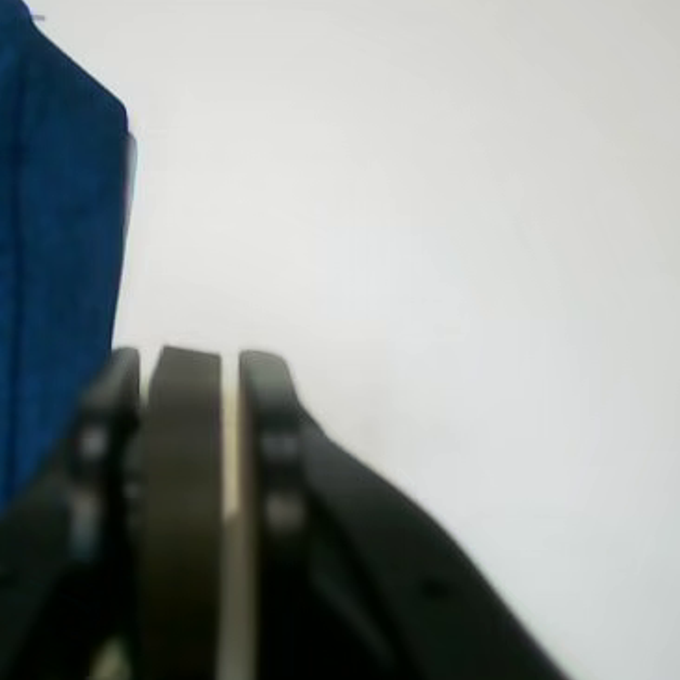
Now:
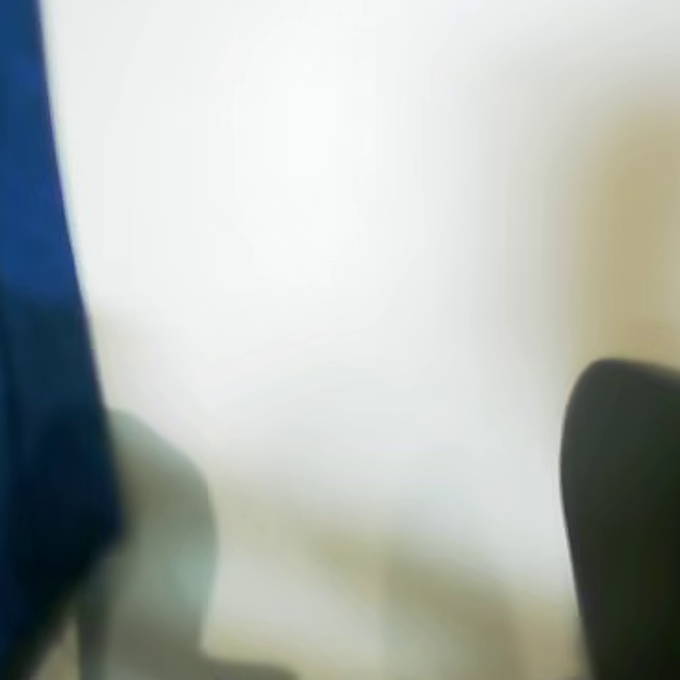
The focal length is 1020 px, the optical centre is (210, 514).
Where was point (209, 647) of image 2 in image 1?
out of view
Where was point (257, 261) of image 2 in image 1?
out of view
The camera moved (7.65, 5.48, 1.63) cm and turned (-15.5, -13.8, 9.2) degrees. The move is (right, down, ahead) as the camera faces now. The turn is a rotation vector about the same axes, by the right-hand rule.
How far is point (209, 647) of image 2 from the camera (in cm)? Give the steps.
In image 1: out of view, so can't triangulate
Depth ≈ 17.0 cm
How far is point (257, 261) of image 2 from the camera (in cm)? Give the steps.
In image 1: out of view, so can't triangulate
Depth ≈ 14.8 cm
